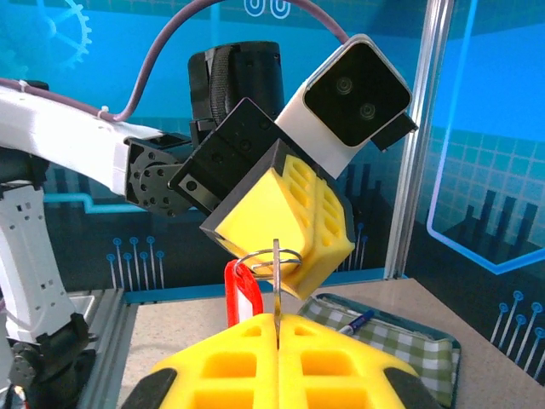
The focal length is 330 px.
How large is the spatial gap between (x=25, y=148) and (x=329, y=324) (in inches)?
23.61

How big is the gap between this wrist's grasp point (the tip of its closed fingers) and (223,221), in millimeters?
55

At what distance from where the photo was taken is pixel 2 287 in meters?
0.412

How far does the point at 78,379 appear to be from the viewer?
20.29 inches

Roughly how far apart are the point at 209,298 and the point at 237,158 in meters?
0.685

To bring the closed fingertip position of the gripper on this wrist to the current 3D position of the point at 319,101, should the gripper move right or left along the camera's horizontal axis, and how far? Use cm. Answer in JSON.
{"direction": "right", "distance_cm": 2.3}

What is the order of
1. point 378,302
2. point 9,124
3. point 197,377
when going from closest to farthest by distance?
point 197,377, point 9,124, point 378,302

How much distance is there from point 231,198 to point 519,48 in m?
0.711

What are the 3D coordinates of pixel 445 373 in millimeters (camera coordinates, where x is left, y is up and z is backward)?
(-296, -285, -567)

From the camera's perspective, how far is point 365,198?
88.8 centimetres

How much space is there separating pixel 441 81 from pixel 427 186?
25.2cm

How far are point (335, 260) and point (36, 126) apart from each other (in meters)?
0.325

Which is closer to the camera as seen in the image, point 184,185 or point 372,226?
point 184,185

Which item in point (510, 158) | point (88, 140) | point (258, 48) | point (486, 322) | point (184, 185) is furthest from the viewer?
point (486, 322)

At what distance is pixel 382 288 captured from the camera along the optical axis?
853 mm

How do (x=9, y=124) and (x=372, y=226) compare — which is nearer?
(x=9, y=124)

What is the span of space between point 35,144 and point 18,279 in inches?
7.50

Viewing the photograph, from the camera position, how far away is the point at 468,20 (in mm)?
704

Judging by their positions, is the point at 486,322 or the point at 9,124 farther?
the point at 486,322

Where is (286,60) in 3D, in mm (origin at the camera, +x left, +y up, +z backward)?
(-28, 321, -720)

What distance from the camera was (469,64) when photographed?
27.80 inches

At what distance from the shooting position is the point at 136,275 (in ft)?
2.626

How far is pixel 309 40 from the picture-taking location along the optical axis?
719 mm

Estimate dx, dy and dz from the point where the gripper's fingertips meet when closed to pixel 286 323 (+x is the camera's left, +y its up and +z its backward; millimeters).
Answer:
(-2, 6, 10)

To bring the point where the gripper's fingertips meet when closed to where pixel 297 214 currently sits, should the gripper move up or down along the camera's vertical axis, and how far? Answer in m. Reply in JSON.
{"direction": "up", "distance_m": 0.032}

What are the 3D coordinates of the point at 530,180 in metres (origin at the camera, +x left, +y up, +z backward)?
(-0.459, 0.050, -0.590)

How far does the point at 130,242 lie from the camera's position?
2.525ft
